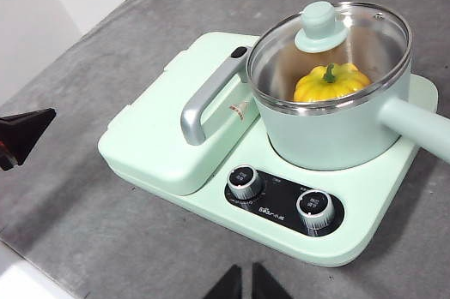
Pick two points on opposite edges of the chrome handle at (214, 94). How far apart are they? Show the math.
Actual size ≈ 13.2 cm
Edges: (185, 136), (249, 47)
Size in pixels = √((249 - 185)² + (136 - 47)²) = 110 px
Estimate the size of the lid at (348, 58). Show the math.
Actual size ≈ 15.5 cm
Edges: (249, 58), (410, 58)
Size in pixels = 410 - 249 = 161 px
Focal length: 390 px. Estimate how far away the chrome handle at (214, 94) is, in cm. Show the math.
Distance from the camera = focal length × actual size / size in pixels = 390 × 13.2 / 110 = 46.8 cm
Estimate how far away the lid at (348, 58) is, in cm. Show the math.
Distance from the camera = focal length × actual size / size in pixels = 390 × 15.5 / 161 = 37.5 cm
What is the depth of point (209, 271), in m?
0.433
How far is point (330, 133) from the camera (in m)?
0.355
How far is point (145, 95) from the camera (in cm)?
52.8
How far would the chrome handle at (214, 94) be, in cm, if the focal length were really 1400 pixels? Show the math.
Distance from the camera = focal length × actual size / size in pixels = 1400 × 13.2 / 110 = 168.0 cm
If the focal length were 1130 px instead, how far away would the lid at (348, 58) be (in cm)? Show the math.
Distance from the camera = focal length × actual size / size in pixels = 1130 × 15.5 / 161 = 108.8 cm
